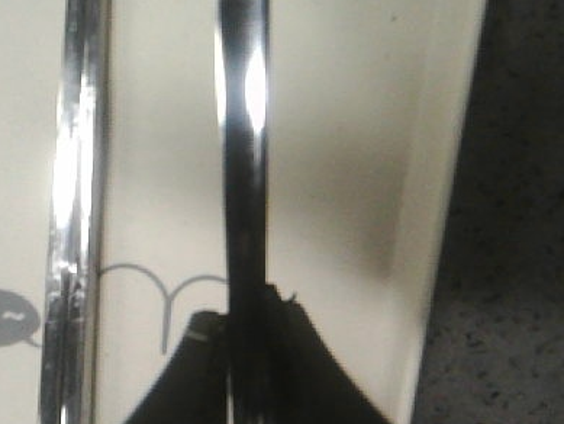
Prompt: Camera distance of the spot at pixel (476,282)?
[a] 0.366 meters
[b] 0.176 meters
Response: b

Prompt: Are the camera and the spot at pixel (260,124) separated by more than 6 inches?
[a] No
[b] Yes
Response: a

